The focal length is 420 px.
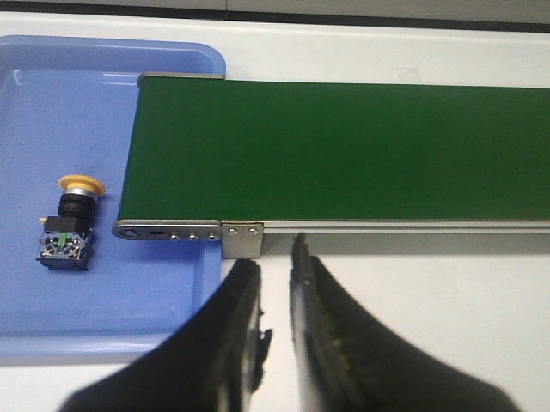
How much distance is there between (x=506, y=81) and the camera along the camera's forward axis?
0.52 metres

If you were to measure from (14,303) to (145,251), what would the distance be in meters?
0.11

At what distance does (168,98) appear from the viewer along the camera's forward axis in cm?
37.7

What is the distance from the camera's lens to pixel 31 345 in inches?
11.79

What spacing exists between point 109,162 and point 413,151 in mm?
285

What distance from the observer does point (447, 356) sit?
0.35 meters

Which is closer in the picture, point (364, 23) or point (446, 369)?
point (446, 369)

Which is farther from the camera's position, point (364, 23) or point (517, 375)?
point (364, 23)

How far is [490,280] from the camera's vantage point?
384mm

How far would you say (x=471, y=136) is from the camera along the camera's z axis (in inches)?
15.00

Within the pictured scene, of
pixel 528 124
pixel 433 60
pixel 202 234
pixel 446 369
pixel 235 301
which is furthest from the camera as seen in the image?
pixel 433 60

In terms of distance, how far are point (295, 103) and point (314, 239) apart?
12.8 cm

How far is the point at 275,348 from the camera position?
0.35 meters

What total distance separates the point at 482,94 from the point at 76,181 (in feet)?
1.25

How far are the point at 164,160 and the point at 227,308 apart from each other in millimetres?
277

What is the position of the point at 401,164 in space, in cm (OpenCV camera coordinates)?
(10.7, -1.9, 36.0)

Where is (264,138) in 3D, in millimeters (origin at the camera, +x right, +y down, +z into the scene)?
(-10, -42, 364)

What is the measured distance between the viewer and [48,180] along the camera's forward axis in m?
0.40

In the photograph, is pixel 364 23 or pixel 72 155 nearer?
pixel 72 155

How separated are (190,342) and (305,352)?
27 millimetres

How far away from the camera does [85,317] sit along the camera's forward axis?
0.34m

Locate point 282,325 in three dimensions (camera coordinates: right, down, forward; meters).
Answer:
(0.006, 0.117, 0.355)

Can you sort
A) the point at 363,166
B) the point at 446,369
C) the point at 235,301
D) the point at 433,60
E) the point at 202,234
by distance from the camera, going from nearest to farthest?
the point at 446,369 < the point at 235,301 < the point at 202,234 < the point at 363,166 < the point at 433,60
